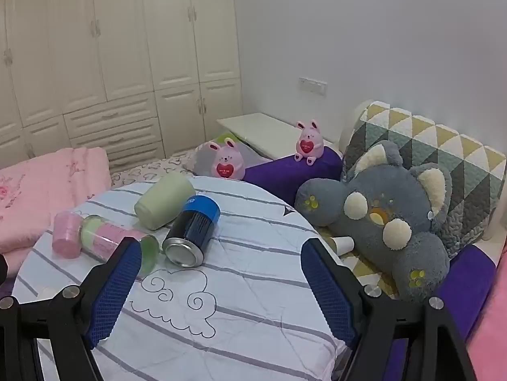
(1) Mirror this picture across its horizontal midline: is the pale green roll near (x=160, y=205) now right or left of centre?
Solution: left
(2) If one arm comes in from the left edge of the photo and another from the right, which arm is nearer to the pale green roll, right or left?
Solution: left
